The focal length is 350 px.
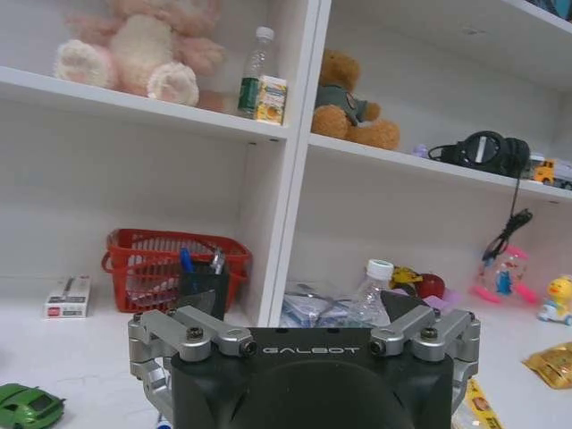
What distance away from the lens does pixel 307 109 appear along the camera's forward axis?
564 mm

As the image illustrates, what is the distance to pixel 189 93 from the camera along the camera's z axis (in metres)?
0.51

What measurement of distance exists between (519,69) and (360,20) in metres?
0.50

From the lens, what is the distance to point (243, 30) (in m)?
0.73

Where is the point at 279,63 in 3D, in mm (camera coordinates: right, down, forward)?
(-5, -276, 630)

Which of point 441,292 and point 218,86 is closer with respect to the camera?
point 218,86

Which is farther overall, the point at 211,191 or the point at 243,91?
the point at 211,191

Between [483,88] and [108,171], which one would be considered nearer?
[108,171]

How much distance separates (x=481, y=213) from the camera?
106.0cm

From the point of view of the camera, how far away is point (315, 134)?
576 millimetres

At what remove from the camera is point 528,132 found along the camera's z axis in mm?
1077

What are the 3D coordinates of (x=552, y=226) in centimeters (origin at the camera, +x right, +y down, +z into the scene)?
(85.0, 3.0, 109.1)

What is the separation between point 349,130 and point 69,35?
0.55m

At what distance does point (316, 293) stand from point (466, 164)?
0.45m

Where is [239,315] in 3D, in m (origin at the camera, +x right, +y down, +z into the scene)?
(-0.078, 0.184, 0.651)

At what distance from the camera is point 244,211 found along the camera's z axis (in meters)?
0.75

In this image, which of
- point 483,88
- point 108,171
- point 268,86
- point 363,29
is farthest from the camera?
point 483,88

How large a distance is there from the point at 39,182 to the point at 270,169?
0.43 meters

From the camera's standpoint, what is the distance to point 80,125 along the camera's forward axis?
2.164ft

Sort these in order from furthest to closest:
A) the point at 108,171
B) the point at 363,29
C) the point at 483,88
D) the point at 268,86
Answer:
1. the point at 483,88
2. the point at 363,29
3. the point at 108,171
4. the point at 268,86

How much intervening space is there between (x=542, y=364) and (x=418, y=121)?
2.005ft

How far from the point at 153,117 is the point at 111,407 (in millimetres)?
397

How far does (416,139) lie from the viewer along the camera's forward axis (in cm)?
93.5
